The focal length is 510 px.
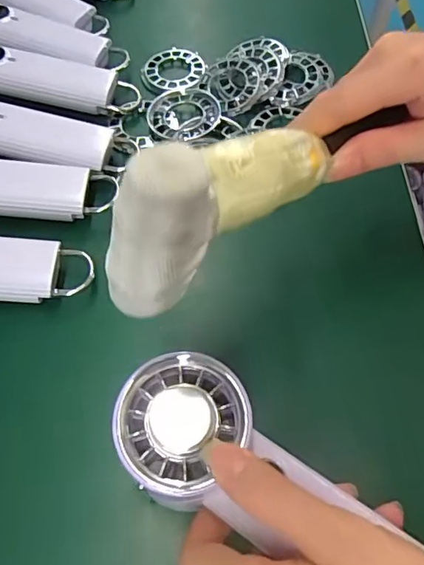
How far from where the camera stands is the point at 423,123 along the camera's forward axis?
9.70 inches

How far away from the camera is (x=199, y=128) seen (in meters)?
0.396

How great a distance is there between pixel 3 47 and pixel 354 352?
1.186ft

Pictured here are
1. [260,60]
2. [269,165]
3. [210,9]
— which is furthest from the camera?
[210,9]

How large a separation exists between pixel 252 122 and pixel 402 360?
0.215 m

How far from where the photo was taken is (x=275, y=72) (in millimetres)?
414

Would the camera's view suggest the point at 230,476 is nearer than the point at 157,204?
No

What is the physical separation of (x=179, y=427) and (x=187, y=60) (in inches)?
13.37

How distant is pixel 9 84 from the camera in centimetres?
39.4

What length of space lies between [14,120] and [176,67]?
0.163m

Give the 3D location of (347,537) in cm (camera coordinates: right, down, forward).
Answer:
(4.8, 8.9, 19.1)

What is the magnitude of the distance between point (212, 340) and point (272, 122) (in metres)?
0.190

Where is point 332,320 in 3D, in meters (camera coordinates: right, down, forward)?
(0.075, 0.023, 0.327)

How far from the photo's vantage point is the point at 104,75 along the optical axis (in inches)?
15.91

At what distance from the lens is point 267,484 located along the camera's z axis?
210 millimetres

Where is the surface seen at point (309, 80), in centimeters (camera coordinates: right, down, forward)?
(8.3, -17.2, 42.0)

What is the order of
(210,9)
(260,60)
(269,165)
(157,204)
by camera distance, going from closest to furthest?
(157,204), (269,165), (260,60), (210,9)

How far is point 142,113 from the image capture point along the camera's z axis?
0.414 meters

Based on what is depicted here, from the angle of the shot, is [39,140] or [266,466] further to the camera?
[39,140]

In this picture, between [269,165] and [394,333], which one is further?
[394,333]

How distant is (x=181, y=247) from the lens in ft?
0.581

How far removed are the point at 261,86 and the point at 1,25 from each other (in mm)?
232

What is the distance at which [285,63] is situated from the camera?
1.394 feet
